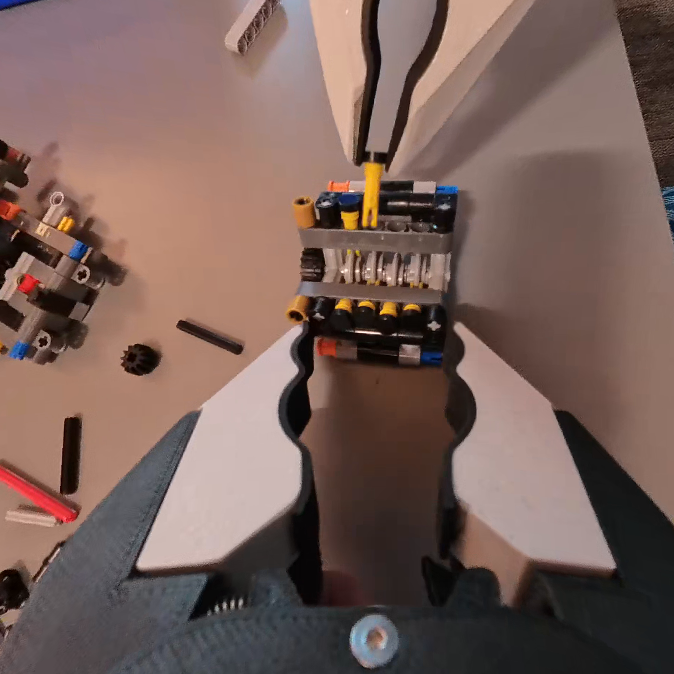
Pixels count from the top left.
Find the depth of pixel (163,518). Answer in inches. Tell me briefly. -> Relative to the camera, pixel (163,518) sits at a depth of 2.7 inches.
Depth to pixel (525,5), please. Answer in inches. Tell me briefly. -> The z-distance from the camera to pixel (525,5) is 3.6 inches.
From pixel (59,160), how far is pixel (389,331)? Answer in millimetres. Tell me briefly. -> In the real scene, pixel (59,160) and pixel (389,331) are separated by 204 millimetres, point to point.
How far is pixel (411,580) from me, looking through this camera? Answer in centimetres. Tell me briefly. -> In this image, the depth of pixel (411,580) is roughly 12.9 centimetres.
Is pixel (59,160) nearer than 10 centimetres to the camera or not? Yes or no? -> No.
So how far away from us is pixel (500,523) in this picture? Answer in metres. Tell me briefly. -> The estimated depth of pixel (500,523) from the camera is 0.062 metres.
